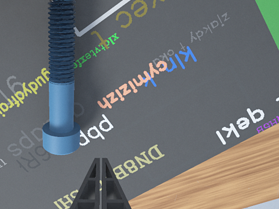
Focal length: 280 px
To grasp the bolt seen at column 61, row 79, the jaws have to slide left.
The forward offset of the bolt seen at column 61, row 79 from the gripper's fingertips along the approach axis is 2.9 in.
